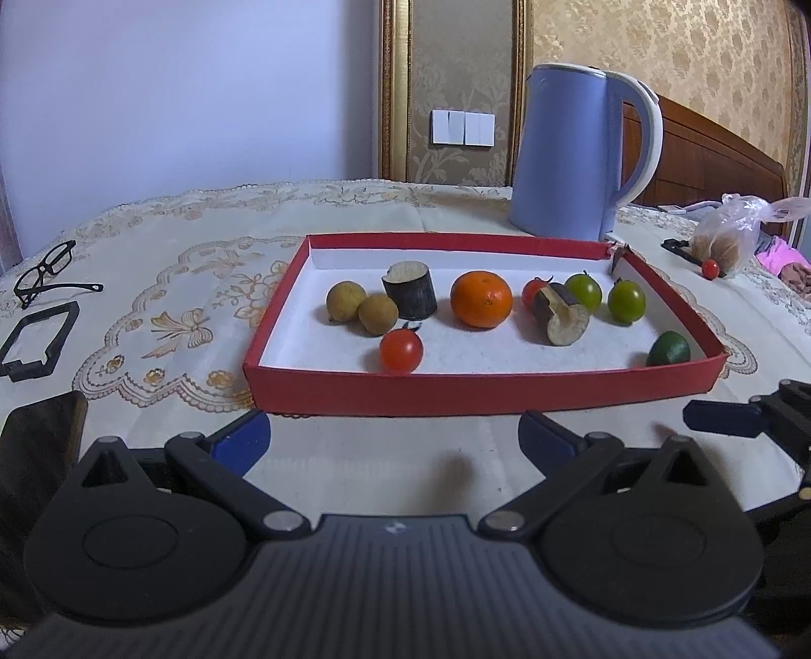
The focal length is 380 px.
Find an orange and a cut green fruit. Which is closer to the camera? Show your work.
Orange: at (480, 296), depth ≈ 25.4 cm
Cut green fruit: at (671, 349), depth ≈ 20.3 cm
Compare the depths: 20.3 < 25.4
Answer: cut green fruit
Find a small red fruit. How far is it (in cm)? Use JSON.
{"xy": [710, 270], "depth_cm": 36.8}
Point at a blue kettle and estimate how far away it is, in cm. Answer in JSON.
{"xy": [567, 190], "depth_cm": 40.6}
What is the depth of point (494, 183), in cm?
96.5
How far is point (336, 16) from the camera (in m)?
0.73
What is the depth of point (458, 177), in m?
0.94
